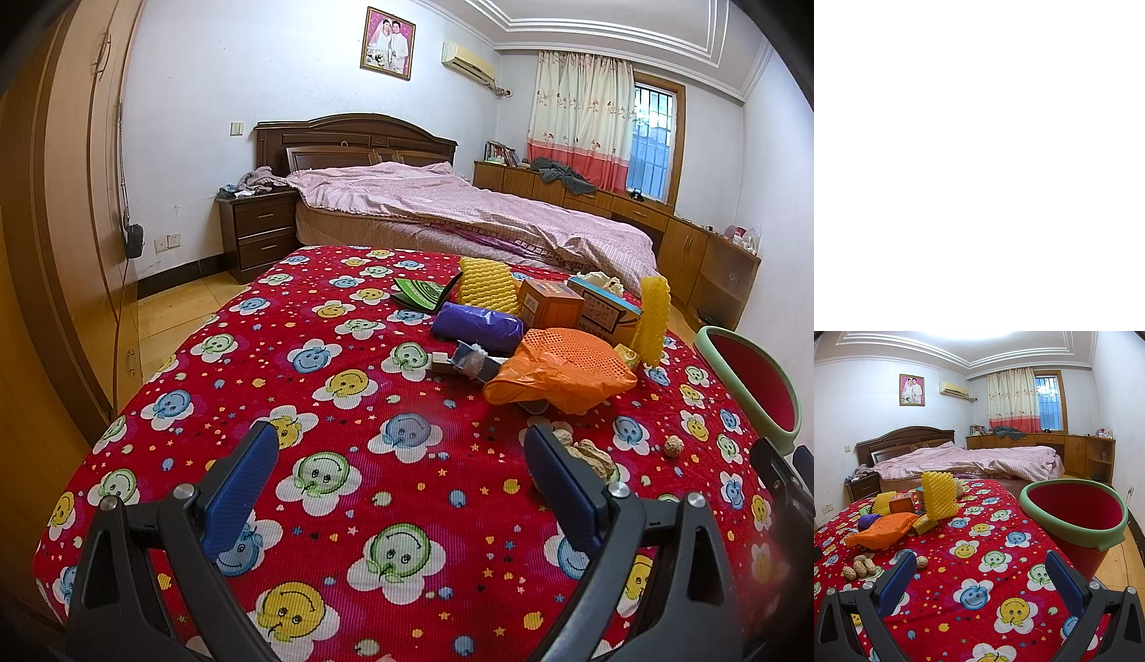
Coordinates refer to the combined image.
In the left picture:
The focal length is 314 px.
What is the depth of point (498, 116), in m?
3.115
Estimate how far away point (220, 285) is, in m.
1.654
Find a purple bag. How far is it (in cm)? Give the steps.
Pixel: (478, 326)
Edge pixels: (436, 316), (521, 338)
Apparent size = √((521 - 436)² + (338 - 316)²) = 88 px
Real size ≈ 7.2 cm
Distance = focal length · real size / apparent size = 314 · 7.2 / 88 = 25.7 cm
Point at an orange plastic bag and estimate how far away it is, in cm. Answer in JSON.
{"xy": [555, 377], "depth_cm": 16.9}
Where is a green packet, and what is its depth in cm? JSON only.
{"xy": [423, 293], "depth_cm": 32.3}
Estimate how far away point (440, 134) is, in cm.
271.6
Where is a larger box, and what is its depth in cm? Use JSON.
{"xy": [606, 311], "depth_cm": 26.1}
